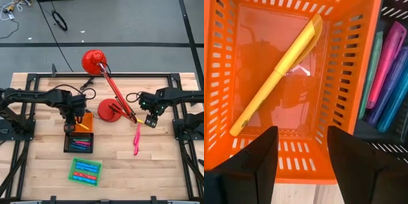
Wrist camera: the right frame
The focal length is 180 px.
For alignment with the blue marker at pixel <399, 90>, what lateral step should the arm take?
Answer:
10.7 cm to the right.
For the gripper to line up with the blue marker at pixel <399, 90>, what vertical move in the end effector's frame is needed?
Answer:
0.3 cm up.
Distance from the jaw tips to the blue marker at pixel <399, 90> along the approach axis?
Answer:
8.8 cm.
